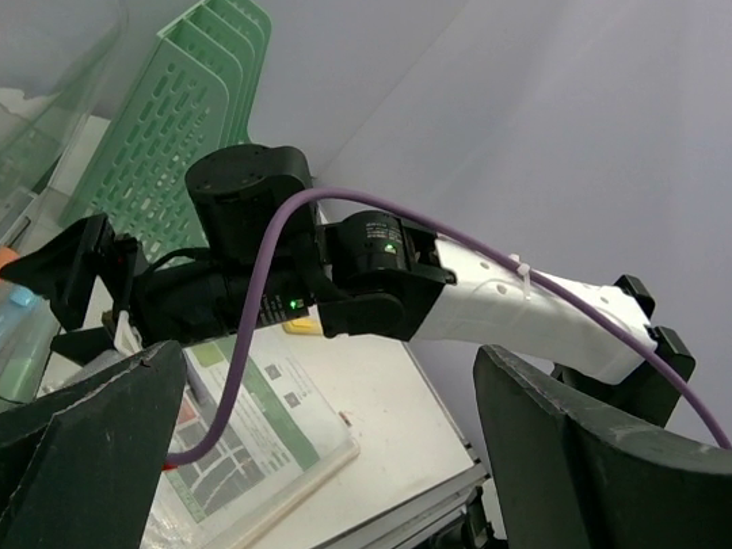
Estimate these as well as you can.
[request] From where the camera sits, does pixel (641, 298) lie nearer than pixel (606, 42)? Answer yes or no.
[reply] Yes
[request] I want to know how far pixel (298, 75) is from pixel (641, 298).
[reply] Around 743 millimetres.
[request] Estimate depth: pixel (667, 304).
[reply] It's about 799 millimetres away.
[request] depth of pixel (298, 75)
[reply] The depth is 971 millimetres.
